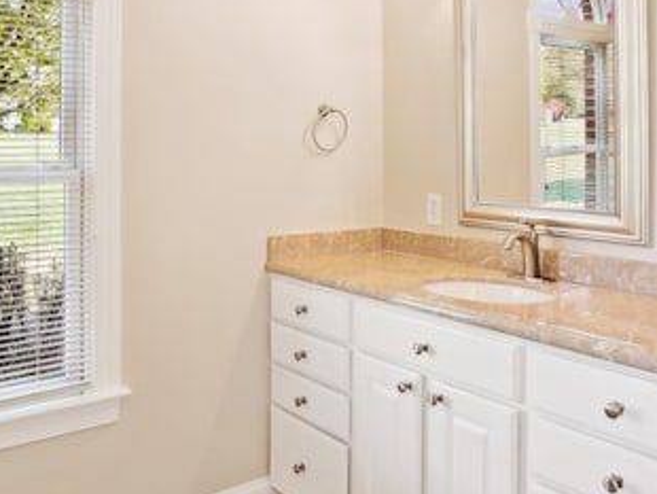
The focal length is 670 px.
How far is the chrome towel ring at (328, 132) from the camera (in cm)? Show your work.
Opposite edges: (326, 103), (326, 154)
Real size ≈ 19.7 cm
Size in the image = 154 − 103 = 51 px
Distance from the camera = focal length × real size ÷ size in the image = 670 × 19.7 ÷ 51 = 258.8 cm
